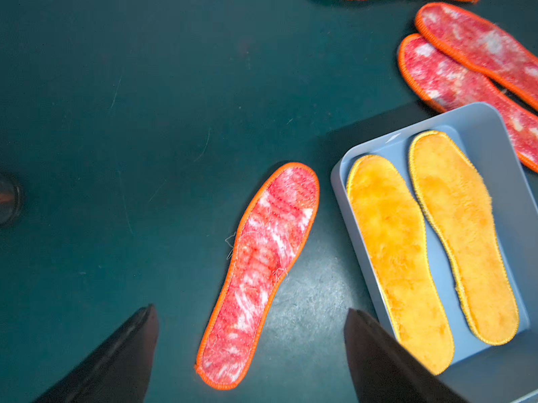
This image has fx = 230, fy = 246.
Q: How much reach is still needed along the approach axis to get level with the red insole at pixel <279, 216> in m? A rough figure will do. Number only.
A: 0.15
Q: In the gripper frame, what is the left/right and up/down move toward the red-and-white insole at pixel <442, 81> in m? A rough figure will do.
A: 0.23 right / 0.08 up
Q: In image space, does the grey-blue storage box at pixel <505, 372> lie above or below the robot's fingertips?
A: below
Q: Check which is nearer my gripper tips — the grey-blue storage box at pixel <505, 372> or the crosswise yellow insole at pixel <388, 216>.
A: crosswise yellow insole
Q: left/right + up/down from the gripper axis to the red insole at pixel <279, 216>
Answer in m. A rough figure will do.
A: 0.03 right / 0.04 down
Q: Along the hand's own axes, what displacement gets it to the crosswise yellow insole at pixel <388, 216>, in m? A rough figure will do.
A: 0.15 right / 0.04 down / 0.15 forward
